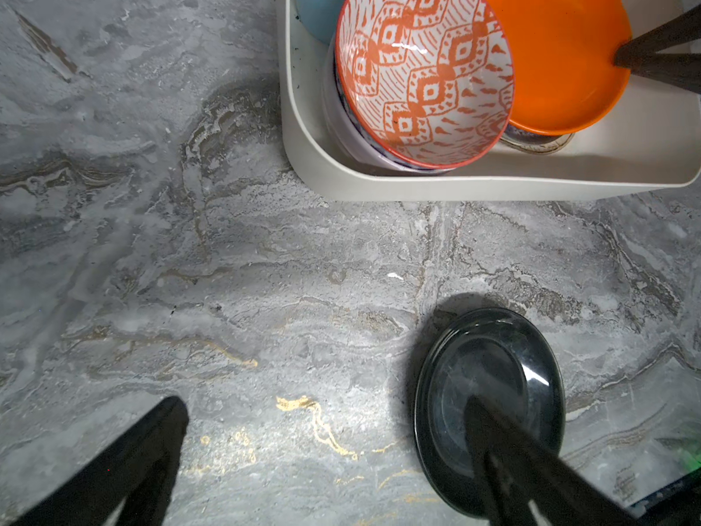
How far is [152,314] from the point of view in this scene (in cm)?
18.7

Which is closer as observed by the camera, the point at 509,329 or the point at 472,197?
the point at 472,197

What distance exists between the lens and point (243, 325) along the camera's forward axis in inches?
8.14

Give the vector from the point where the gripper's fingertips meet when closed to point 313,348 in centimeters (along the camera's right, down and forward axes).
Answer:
(-2.0, 1.4, 12.7)

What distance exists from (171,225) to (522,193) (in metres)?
0.270

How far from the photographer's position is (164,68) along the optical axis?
0.642ft

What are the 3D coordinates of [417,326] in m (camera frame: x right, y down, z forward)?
(0.054, 0.049, 0.256)

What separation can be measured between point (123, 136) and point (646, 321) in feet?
1.727

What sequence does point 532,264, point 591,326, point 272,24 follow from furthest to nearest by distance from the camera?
1. point 591,326
2. point 532,264
3. point 272,24

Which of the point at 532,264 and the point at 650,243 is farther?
the point at 650,243

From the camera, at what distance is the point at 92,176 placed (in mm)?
177

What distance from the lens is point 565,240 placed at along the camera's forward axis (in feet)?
1.056

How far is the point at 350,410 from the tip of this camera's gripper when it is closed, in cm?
14.7

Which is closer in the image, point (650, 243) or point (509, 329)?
point (509, 329)

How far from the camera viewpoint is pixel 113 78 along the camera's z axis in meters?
0.184

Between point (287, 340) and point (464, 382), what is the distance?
0.505 feet

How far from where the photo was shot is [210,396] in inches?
7.76

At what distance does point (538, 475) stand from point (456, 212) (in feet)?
0.770

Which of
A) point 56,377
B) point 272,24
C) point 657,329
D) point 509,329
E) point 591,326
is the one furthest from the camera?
point 657,329

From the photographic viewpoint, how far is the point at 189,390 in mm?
193

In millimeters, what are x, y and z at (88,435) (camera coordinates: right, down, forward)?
(-160, 98, 172)

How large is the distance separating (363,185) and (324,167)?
0.026 meters

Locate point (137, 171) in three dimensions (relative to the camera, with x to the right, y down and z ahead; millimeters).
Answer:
(-146, -58, 187)

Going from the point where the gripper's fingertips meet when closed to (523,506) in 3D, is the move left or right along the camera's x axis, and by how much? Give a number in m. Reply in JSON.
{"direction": "right", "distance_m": 0.043}

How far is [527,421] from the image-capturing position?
280 millimetres

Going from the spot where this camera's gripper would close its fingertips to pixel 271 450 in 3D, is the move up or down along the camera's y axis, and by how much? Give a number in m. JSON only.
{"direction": "down", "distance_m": 0.077}

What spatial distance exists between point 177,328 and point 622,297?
43.5cm
